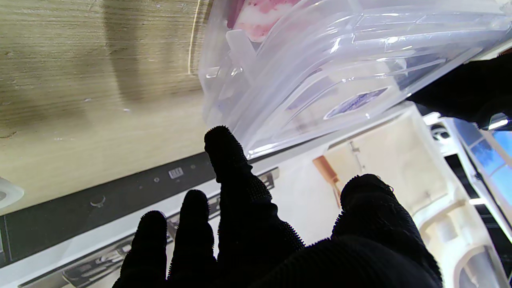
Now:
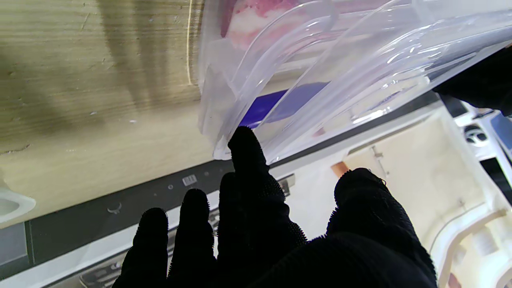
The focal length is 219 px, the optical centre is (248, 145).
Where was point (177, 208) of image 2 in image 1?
[166, 202]
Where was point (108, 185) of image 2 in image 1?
[91, 177]
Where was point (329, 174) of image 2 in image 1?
[311, 167]
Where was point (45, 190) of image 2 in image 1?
[25, 181]
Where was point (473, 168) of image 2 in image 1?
[439, 163]
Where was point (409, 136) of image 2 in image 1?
[384, 132]
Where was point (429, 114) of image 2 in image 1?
[401, 112]
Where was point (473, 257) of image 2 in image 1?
[437, 243]
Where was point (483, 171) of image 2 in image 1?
[447, 166]
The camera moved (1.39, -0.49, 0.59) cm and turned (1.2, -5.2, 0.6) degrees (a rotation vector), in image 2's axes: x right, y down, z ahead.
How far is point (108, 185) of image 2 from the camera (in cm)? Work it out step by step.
Same point in image 1: (91, 177)
Lens distortion: small
Without the rotation = (91, 177) rotated by (-1.2, 5.2, -0.6) degrees = (119, 181)
Shift in x = 119 - 108 = 11 px
Pixels from centre = 119 - 248 = -129 px
Depth = (focal length * move right - pixels from centre * move ahead) / shift = (219 * 1.39 - (-129) * 0.59) / 11 = (304.41 - (-76.11)) / 11 = 380.52 / 11 = 34.6 cm
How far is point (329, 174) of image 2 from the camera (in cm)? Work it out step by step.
Same point in image 1: (311, 167)
Lens distortion: small
Without the rotation = (311, 167) rotated by (-1.2, 5.2, -0.6) degrees = (334, 172)
Shift in x = 334 - 329 = 5 px, too small to triangulate
Estimated depth: about 59.2 cm
